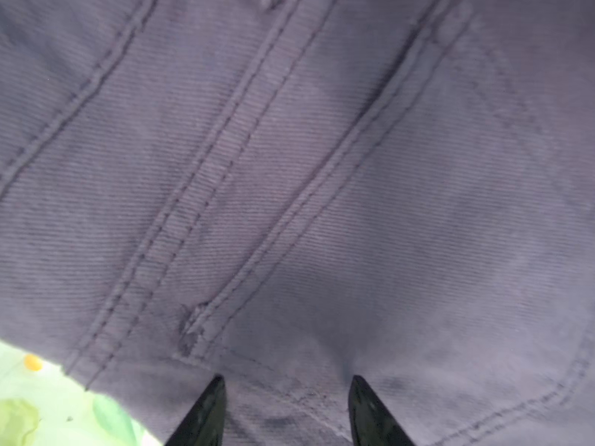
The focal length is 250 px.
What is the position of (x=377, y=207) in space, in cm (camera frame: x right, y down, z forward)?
(2.7, -0.5, 8.6)

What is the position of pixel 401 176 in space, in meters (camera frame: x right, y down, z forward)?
(0.034, -0.014, 0.084)

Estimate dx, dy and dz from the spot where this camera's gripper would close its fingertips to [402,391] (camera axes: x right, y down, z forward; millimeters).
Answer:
(47, 12, 10)

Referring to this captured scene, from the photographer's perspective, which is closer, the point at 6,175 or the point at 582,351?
the point at 6,175

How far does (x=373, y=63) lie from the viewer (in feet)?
0.251

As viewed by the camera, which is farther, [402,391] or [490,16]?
[402,391]

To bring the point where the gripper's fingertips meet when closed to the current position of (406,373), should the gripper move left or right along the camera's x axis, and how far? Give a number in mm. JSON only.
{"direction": "right", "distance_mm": 47}

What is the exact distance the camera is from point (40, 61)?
68 millimetres

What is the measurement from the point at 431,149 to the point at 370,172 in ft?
0.068

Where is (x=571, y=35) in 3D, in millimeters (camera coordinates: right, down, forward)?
(84, -54, 82)

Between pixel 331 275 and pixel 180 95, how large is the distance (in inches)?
2.82

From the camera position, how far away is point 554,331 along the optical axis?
100mm

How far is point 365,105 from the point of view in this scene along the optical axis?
3.12 inches

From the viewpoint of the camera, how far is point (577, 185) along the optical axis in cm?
9.0

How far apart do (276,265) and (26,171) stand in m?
0.079

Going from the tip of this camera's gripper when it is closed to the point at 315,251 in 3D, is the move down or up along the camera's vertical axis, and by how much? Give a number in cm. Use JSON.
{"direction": "up", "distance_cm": 4.5}

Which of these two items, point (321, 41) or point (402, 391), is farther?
point (402, 391)

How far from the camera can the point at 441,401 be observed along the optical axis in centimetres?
10.5

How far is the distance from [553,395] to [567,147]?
92 mm

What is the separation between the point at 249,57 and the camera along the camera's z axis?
0.074 metres

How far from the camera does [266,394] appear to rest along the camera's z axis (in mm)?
97

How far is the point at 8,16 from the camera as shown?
6.5 centimetres

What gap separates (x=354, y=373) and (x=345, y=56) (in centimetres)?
10.5

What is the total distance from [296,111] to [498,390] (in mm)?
130

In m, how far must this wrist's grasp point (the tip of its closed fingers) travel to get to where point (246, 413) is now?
0.025
